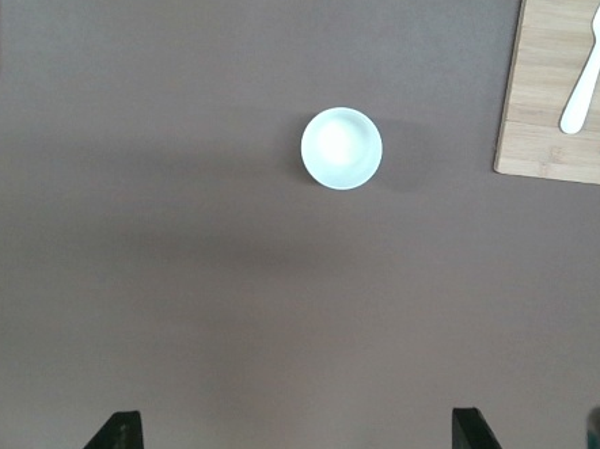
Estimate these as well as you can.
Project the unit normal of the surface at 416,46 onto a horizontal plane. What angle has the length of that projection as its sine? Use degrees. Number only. 0
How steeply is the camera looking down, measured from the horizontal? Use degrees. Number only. 75
